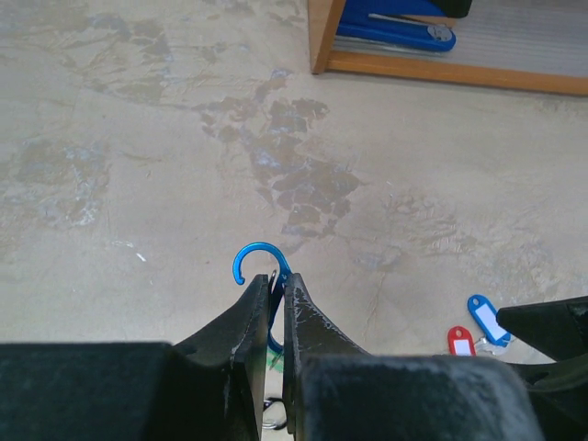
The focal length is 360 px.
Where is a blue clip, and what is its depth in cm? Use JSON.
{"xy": [482, 310], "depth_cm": 32.1}
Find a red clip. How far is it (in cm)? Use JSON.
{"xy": [460, 340], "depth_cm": 31.0}
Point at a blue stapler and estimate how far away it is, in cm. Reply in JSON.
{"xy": [374, 20], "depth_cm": 37.5}
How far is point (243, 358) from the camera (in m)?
0.065
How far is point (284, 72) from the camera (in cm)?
37.0
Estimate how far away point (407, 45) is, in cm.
39.1
